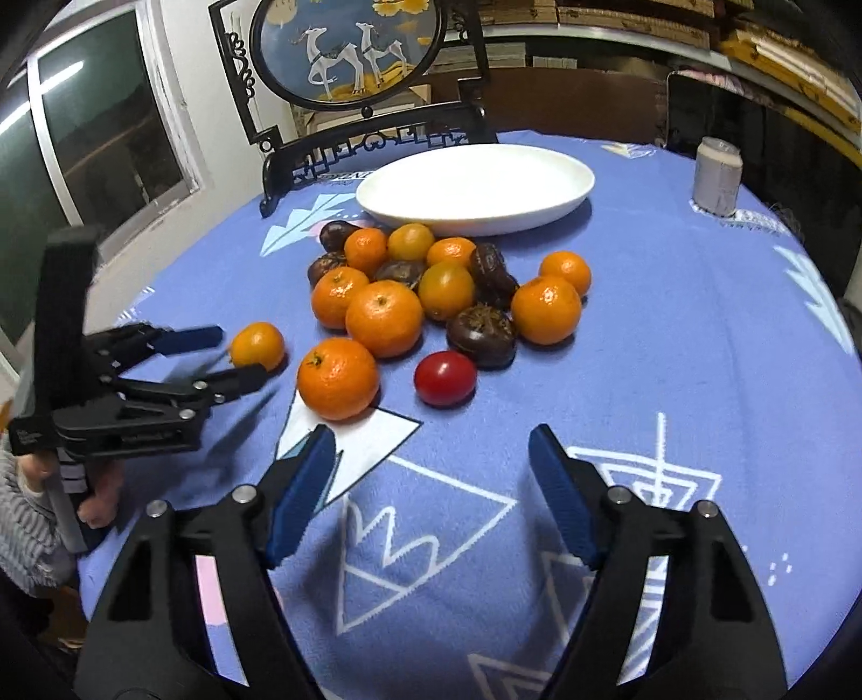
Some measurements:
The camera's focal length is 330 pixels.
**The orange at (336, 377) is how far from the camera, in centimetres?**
Around 15.6 cm.

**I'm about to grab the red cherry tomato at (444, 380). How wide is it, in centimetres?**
Around 3.1 cm.

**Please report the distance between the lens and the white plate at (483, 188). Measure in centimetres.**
Around 35.1 cm.

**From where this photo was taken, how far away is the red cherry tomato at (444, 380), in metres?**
Around 0.159 m.

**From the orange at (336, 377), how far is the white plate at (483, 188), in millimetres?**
Around 296 mm.

